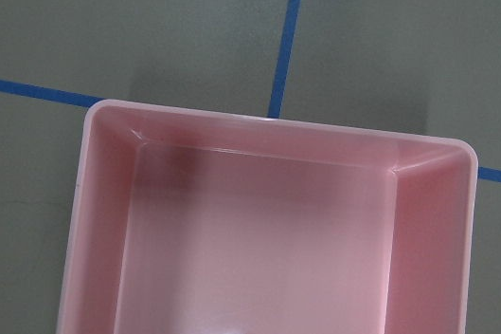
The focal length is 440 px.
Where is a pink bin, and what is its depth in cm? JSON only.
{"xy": [260, 262], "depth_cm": 36.3}
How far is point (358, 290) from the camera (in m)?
0.363
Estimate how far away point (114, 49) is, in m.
0.374
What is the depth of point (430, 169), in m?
0.317
